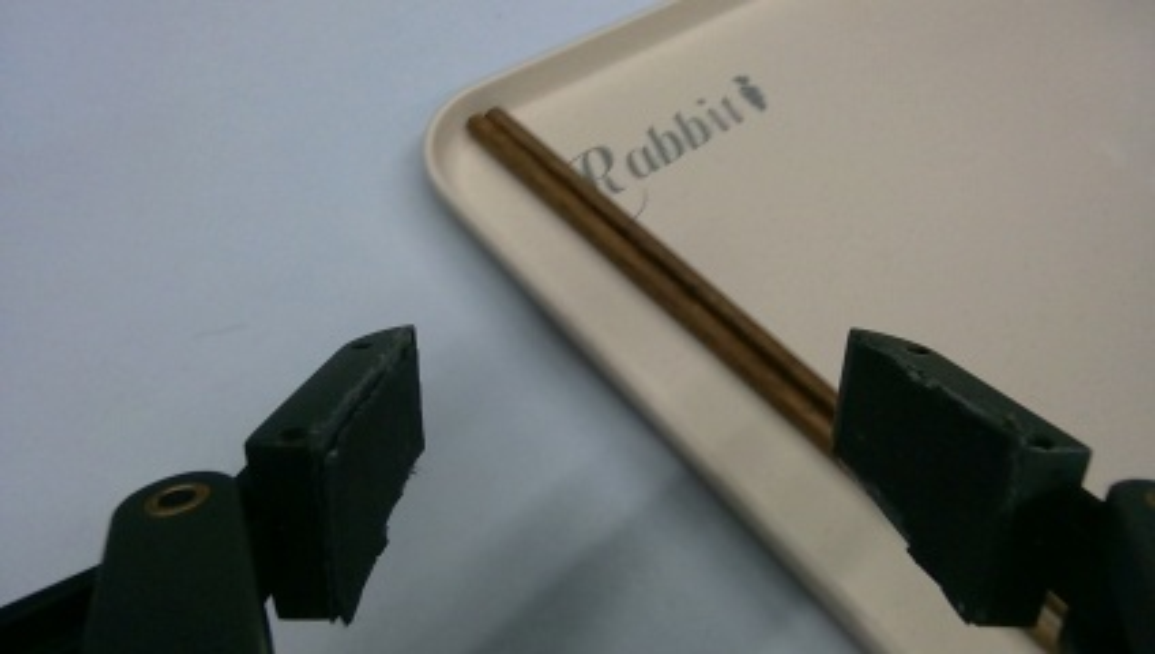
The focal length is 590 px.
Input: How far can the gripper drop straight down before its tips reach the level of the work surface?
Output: The drop is 1.7 inches.
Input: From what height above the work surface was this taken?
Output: The camera is at 5.6 inches.
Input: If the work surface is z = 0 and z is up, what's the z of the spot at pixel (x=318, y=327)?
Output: It's 0.0 inches up.
